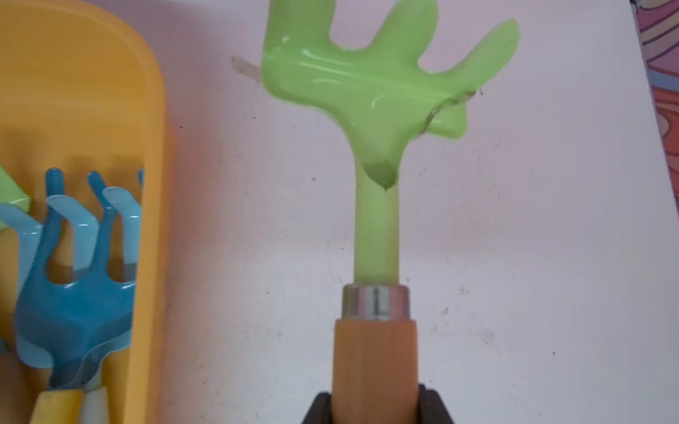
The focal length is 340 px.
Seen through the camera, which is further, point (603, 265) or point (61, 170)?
point (603, 265)

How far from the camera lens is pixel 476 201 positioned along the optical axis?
274 mm

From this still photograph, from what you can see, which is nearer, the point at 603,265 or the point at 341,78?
the point at 341,78

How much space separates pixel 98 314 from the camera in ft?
0.686

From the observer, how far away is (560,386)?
24.8 cm

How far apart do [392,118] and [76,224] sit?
20.7 cm

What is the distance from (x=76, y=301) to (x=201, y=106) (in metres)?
0.138

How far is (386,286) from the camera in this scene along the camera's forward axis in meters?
0.090

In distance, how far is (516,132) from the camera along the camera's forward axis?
29.5 centimetres

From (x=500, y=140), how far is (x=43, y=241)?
33.0 centimetres

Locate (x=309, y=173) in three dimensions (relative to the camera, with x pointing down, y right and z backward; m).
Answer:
(-0.027, -0.020, -0.262)

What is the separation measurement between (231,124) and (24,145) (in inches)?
4.74

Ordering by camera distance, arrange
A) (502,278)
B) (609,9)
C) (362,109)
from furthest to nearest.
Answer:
1. (609,9)
2. (502,278)
3. (362,109)

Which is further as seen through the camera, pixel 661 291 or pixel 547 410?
pixel 661 291

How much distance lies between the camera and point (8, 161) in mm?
235

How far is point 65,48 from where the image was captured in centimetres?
21.6

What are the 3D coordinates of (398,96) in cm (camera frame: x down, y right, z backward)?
(-3.6, 2.0, -11.4)

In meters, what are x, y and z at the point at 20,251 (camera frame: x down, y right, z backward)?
(0.021, -0.177, -0.216)

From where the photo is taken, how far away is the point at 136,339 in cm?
16.4

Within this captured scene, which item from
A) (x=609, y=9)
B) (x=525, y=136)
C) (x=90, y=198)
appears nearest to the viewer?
(x=90, y=198)

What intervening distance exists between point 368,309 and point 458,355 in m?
0.193

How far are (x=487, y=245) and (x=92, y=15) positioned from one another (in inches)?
11.08

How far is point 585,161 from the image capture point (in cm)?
30.0
